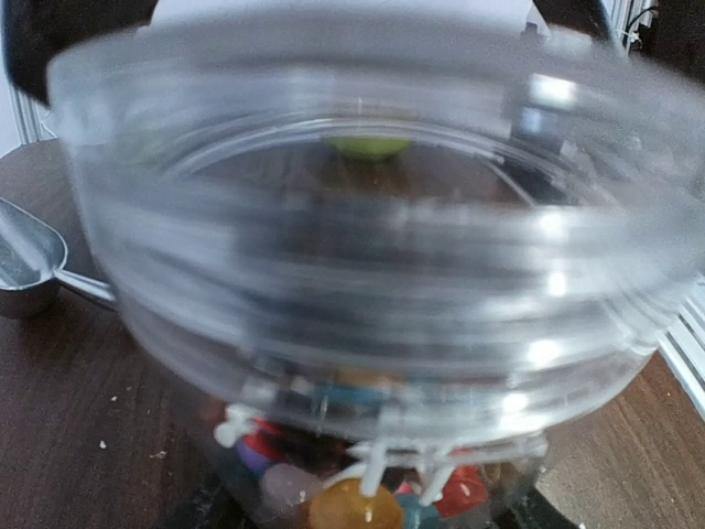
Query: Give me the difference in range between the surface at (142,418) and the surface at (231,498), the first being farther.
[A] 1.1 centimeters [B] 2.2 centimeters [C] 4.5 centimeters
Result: C
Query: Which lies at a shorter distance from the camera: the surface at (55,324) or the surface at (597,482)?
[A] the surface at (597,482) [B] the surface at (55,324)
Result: A
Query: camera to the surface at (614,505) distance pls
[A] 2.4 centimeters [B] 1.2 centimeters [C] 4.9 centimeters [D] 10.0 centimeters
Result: D
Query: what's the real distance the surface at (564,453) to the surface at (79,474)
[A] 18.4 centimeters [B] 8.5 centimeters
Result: A
